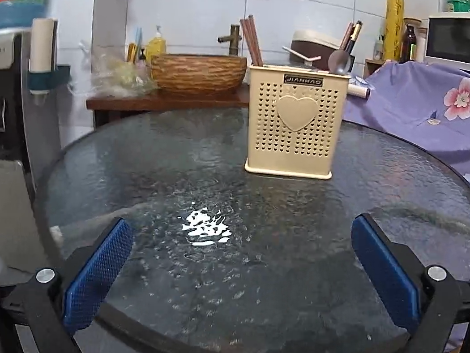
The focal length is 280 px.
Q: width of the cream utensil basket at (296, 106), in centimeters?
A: 13.0 cm
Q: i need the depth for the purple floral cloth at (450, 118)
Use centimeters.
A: 73.4 cm
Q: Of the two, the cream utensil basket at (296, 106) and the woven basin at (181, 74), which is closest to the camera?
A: The cream utensil basket
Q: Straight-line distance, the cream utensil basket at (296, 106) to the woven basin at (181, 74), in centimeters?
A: 63.6 cm
